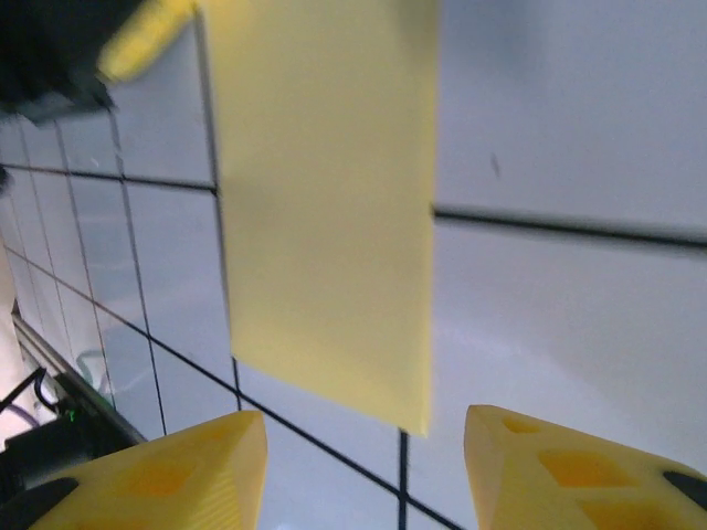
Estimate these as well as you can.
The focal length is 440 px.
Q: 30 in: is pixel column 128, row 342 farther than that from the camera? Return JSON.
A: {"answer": false}
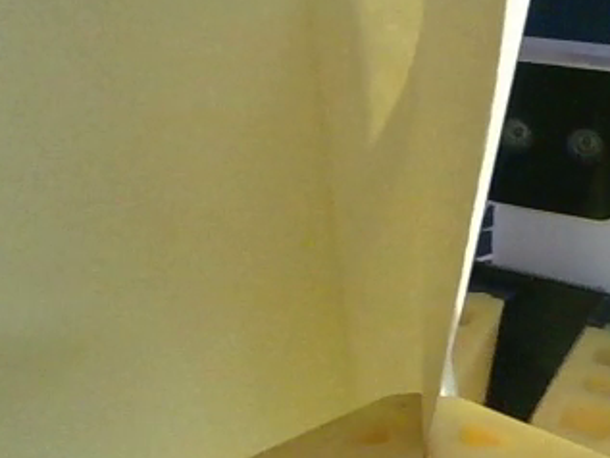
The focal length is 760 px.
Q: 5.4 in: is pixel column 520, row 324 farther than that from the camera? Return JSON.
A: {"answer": true}
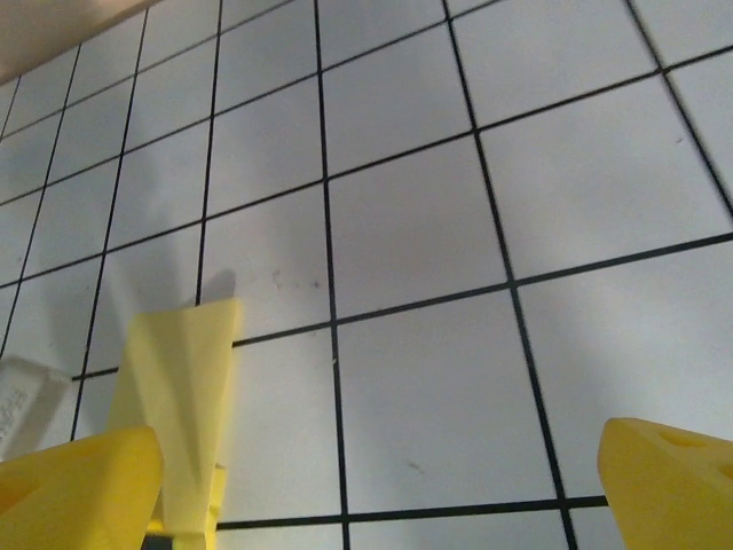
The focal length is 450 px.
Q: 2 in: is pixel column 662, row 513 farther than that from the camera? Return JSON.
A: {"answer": true}
